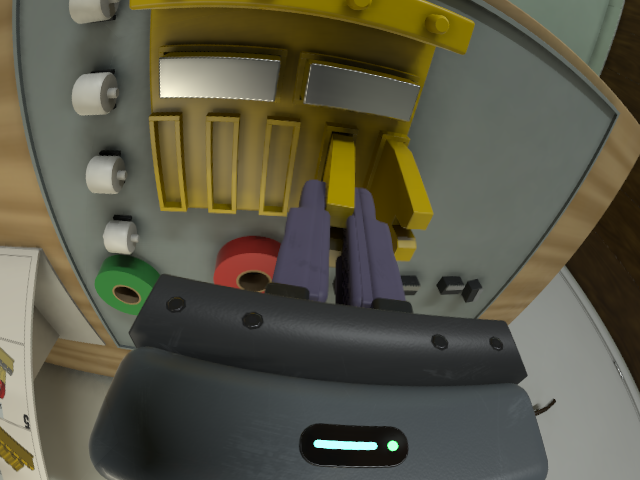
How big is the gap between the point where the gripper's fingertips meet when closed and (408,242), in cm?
4.5

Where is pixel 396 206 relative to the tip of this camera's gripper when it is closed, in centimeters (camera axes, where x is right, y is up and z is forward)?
(3.4, 0.2, 0.4)

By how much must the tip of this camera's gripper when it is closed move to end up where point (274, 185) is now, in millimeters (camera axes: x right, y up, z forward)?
(-36, 19, 37)

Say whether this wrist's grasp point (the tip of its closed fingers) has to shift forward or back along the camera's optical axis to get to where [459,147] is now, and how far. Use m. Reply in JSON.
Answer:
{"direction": "forward", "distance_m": 0.042}

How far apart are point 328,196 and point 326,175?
34mm

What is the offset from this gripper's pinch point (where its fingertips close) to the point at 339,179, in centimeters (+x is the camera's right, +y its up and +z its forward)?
(0.2, 1.1, -2.0)

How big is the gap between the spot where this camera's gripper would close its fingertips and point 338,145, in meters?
0.033

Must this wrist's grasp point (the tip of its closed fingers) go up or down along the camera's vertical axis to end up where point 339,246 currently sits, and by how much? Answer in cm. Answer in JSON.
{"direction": "down", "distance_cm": 2.0}

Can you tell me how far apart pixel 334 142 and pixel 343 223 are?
4.9 cm

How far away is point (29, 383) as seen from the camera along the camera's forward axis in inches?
6.34

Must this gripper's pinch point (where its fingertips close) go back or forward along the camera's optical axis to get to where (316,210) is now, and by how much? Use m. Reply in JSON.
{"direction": "back", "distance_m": 0.032}

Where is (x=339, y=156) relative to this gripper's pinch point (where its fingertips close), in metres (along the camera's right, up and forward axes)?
(0.003, 0.025, -0.010)

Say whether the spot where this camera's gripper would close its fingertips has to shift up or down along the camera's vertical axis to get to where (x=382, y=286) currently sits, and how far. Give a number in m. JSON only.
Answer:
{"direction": "down", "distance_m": 0.031}

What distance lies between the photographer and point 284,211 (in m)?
0.196

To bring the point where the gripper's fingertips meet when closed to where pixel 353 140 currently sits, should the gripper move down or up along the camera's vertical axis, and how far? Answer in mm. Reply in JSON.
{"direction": "up", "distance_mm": 42}

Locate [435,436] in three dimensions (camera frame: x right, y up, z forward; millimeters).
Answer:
(21, -36, 44)

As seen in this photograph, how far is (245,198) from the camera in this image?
0.193 meters

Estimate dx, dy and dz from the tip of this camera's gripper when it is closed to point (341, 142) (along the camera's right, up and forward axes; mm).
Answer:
(4, 35, 0)

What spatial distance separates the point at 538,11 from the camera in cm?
72.1
